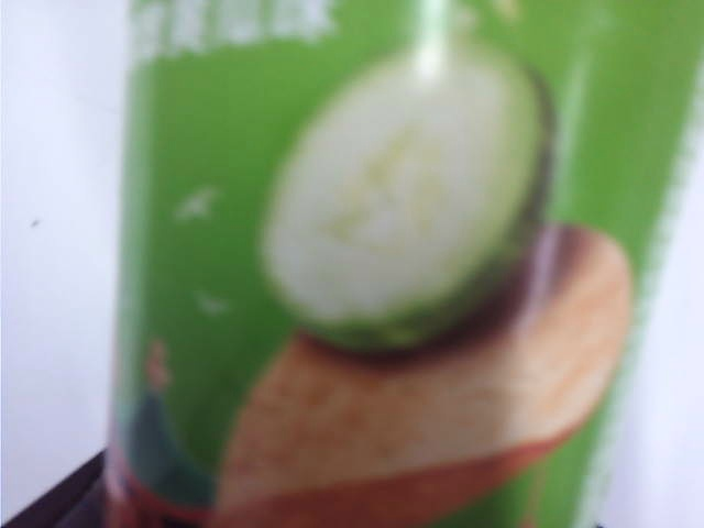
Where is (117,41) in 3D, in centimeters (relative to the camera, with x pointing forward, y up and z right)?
(10.0, 4.5, -4.9)

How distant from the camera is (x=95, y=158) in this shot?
105mm

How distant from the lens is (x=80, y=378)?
0.379 feet

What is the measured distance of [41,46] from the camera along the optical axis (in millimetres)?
100

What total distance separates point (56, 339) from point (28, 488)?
1.60 inches

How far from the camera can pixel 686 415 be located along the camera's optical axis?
116mm

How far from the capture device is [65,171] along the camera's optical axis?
106 mm

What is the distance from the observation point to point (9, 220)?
108 millimetres

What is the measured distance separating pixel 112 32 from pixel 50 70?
0.015 metres

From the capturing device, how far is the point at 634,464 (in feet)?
0.387

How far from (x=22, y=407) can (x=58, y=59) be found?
7.9 centimetres

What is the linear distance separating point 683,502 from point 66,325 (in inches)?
5.92

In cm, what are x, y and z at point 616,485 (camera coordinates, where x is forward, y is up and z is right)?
(11.8, -5.2, 6.0)

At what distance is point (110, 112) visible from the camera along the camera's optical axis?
0.104 meters

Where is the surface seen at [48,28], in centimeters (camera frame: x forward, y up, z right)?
(10.0, 4.7, -6.2)

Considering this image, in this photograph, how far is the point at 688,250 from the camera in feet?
0.354
